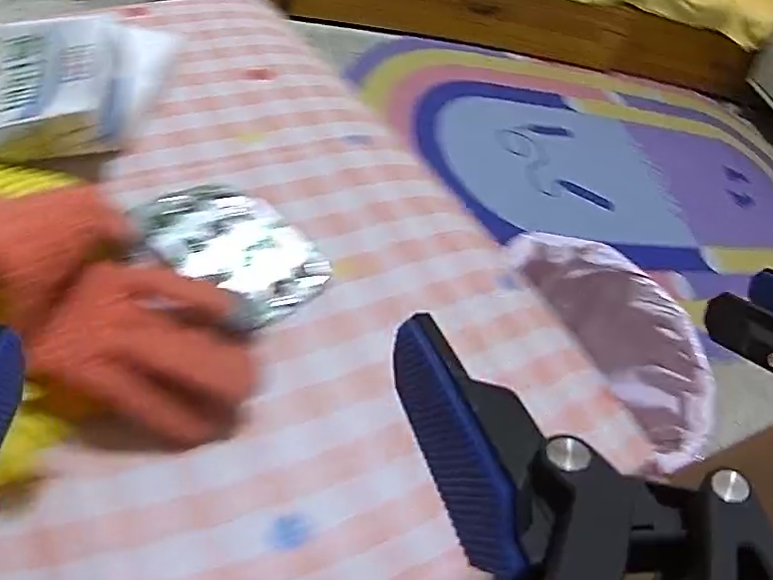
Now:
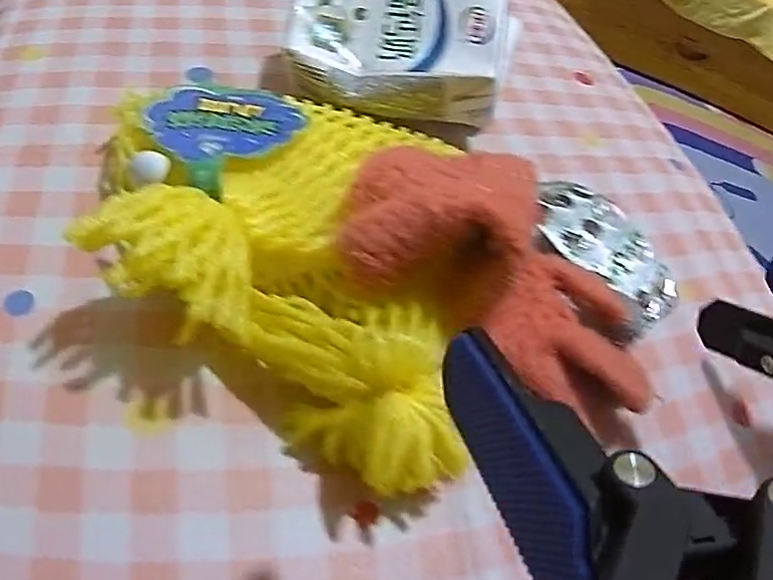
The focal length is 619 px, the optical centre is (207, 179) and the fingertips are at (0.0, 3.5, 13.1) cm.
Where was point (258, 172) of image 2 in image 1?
out of view
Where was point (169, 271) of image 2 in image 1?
out of view
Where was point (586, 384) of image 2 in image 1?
[163, 384]
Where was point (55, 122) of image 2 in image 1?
out of view
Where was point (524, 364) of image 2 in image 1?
[73, 376]
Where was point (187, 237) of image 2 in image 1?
out of view
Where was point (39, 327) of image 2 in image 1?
out of view
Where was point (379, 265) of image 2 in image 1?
out of view
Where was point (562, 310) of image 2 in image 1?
[127, 320]
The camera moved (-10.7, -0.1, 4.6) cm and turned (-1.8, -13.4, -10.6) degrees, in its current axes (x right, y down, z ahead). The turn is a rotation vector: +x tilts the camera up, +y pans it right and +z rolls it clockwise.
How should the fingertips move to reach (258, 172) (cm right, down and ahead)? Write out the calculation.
Same point in image 1: out of view, so can't triangulate
Depth by eye ≈ 21.7 cm
Right of the camera = (x - centre x) × depth / focal length = (258 - 207) × 21.7 / 619 = 1.8 cm
Down from the camera = (y - centre y) × depth / focal length = (172 - 179) × 21.7 / 619 = -0.2 cm
From the fingertips = (right, down, depth) - fingertips = (1.8, -0.2, 21.7) - (0.0, 3.5, 13.1) = (1.8, -3.7, 8.6) cm
Between the fingers? no
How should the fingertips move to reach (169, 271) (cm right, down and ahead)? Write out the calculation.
Same point in image 1: out of view, so can't triangulate
Depth by eye ≈ 17.1 cm
Right of the camera = (x - centre x) × depth / focal length = (169 - 207) × 17.1 / 619 = -1.0 cm
Down from the camera = (y - centre y) × depth / focal length = (271 - 179) × 17.1 / 619 = 2.5 cm
From the fingertips = (right, down, depth) - fingertips = (-1.0, 2.5, 17.1) - (0.0, 3.5, 13.1) = (-1.0, -1.0, 4.0) cm
Between the fingers? no
